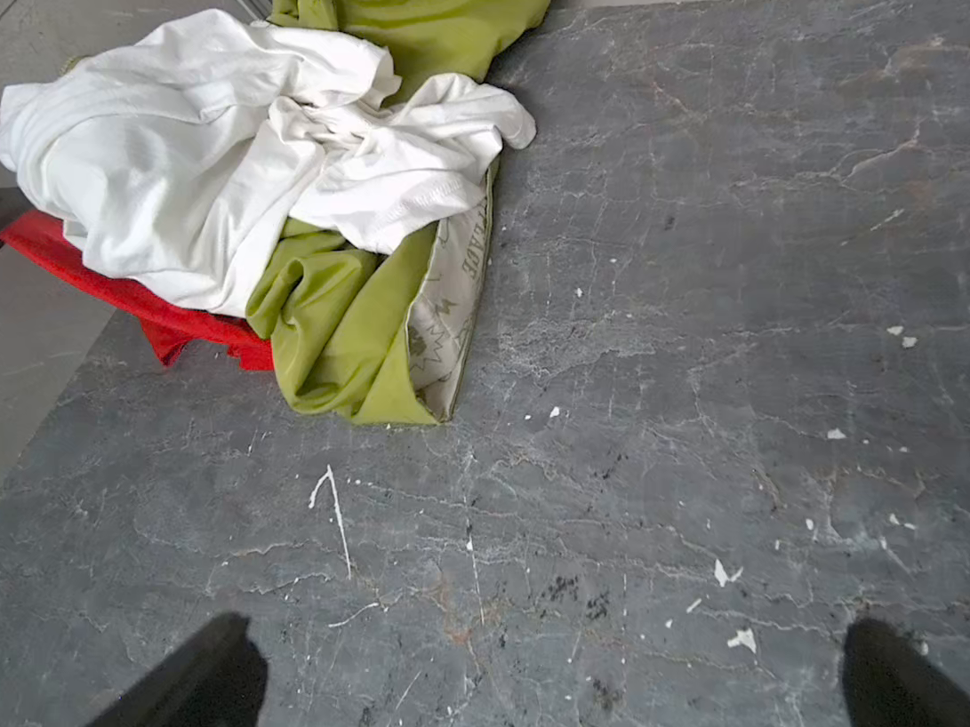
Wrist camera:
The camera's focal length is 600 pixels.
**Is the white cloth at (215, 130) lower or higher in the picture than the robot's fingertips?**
higher

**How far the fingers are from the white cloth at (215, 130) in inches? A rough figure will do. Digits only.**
16

